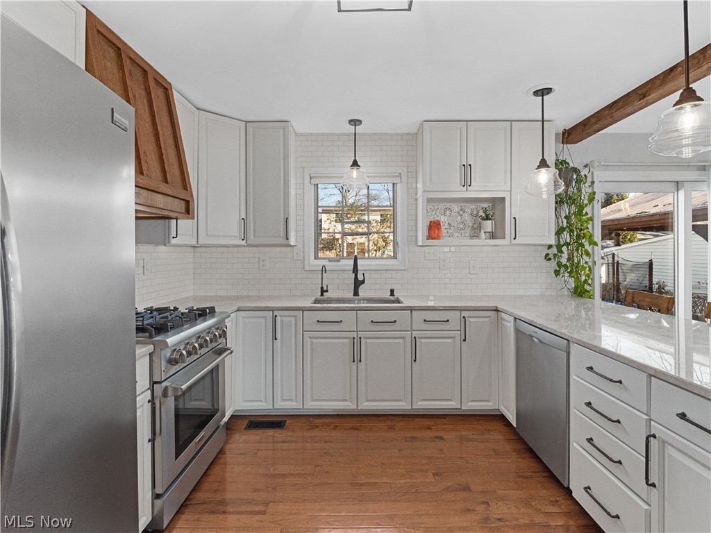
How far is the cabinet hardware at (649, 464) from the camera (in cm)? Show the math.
Edges: (650, 433), (650, 487)
Real size ≈ 20.2 cm
Size in the image = 487 - 433 = 54 px
Focal length ≈ 330 px
Distance from the camera = focal length · real size / size in the image = 330 · 20.2 / 54 = 123.4 cm
